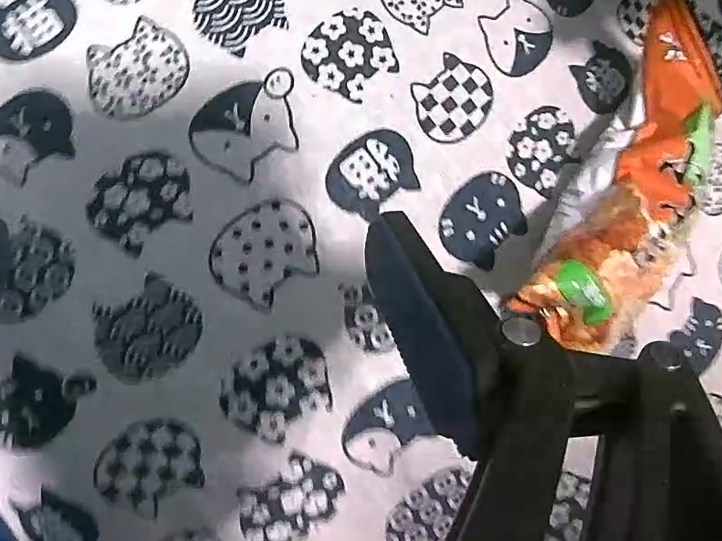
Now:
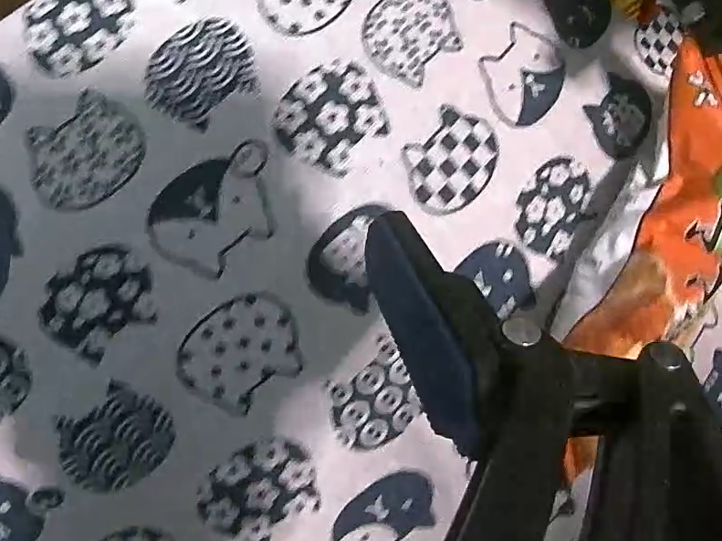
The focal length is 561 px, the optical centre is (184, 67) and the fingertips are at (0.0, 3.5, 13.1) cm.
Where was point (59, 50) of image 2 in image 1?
out of view
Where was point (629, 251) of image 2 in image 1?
[608, 183]
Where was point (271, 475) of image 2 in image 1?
[288, 371]
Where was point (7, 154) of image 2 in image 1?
[67, 67]
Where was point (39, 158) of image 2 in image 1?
[96, 72]
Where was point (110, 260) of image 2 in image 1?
[154, 164]
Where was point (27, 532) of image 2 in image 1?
[57, 420]
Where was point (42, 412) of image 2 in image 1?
[82, 301]
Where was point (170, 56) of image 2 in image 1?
out of view
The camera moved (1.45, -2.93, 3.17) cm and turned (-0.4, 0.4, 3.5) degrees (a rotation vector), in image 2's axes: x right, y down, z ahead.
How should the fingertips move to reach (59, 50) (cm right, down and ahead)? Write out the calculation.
In image 1: out of view, so can't triangulate
Estimated depth ≈ 19.8 cm
Right of the camera = (x - centre x) * depth / focal length = (59 - 184) * 19.8 / 561 = -4.4 cm
Down from the camera = (y - centre y) * depth / focal length = (50 - 67) * 19.8 / 561 = -0.6 cm
From the fingertips = (right, down, depth) - fingertips = (-4.4, -0.6, 19.8) - (0.0, 3.5, 13.1) = (-4.4, -4.1, 6.7) cm
Would the fingertips close on that exact spot? no
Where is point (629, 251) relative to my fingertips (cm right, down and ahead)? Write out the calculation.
In image 1: (608, 183)
Lens distortion: too large to triangulate
Estimated depth ≈ 13.9 cm
Right of the camera ≈ 15.2 cm
Down from the camera ≈ 6.3 cm
From the fingertips = (right, down, depth) - fingertips = (15.2, 6.3, 13.9) - (0.0, 3.5, 13.1) = (15.2, 2.8, 0.8) cm
Would the fingertips close on that exact spot? no
